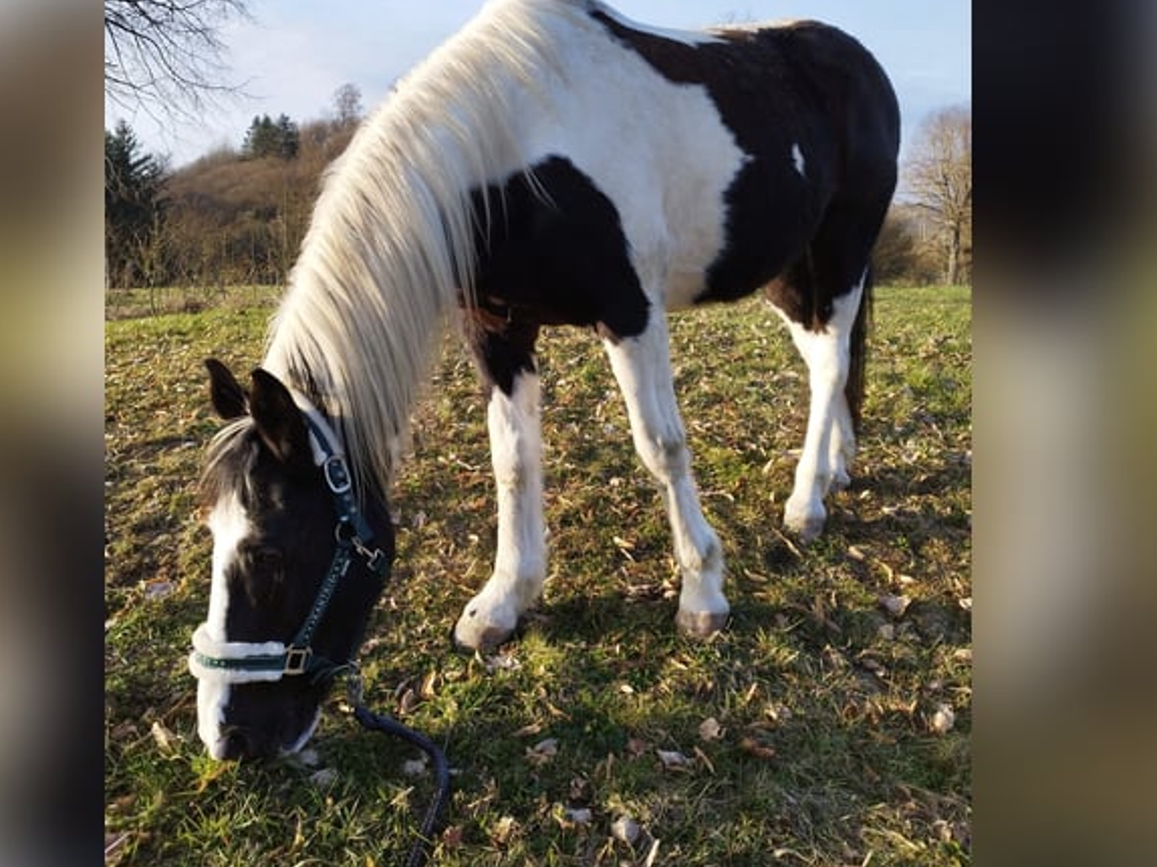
The horse at <521, 253> sits 1.70 m from the camera.
